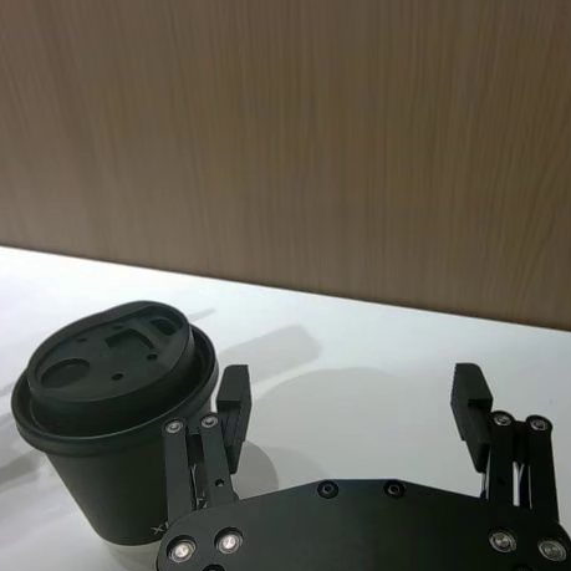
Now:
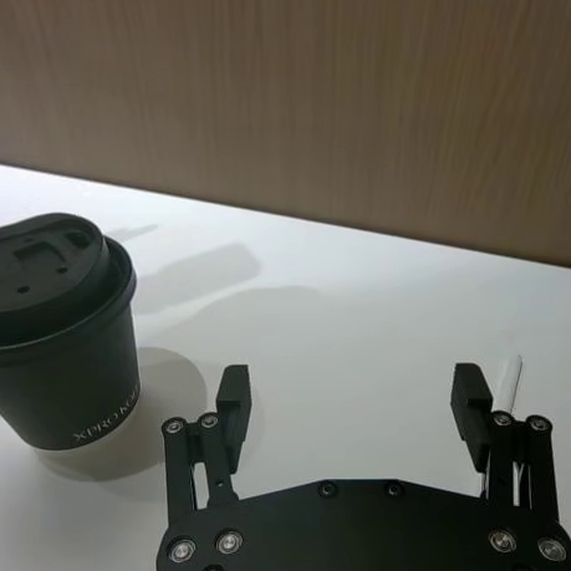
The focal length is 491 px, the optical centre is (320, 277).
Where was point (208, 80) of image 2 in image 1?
[266, 171]
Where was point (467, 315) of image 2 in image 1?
[537, 394]
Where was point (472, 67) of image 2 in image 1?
[523, 150]
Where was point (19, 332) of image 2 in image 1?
[113, 420]
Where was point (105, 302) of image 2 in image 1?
[192, 388]
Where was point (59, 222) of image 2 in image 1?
[145, 309]
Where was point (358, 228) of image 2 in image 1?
[413, 307]
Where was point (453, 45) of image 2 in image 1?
[503, 131]
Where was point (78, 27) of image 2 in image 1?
[148, 130]
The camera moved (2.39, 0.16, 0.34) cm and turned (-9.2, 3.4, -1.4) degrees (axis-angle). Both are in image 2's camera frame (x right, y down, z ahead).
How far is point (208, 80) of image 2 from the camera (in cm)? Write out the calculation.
In image 1: (266, 171)
Lens distortion: small
Without the rotation = (266, 171) rotated by (9.2, -3.4, 1.4) degrees = (237, 82)
Parallax in x = 237 − 208 = 29 px
Pixels from centre = 237 − 320 = -83 px
Depth = (focal length × move right − pixels from centre × move ahead) / parallax = (491 × 2.39 − (-83) × 0.34) / 29 = (1173.49 − (-28.22)) / 29 = 1201.71 / 29 = 41.4 cm
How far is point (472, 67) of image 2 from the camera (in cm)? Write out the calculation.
In image 1: (523, 150)
Lens distortion: small
Without the rotation = (523, 150) rotated by (9.2, -3.4, 1.4) degrees = (504, 71)
Parallax in x = 504 − 472 = 32 px
Pixels from centre = 504 − 320 = 184 px
Depth = (focal length × move right − pixels from centre × move ahead) / parallax = (491 × 2.39 − 184 × 0.34) / 32 = (1173.49 − 62.56) / 32 = 1110.93 / 32 = 34.7 cm
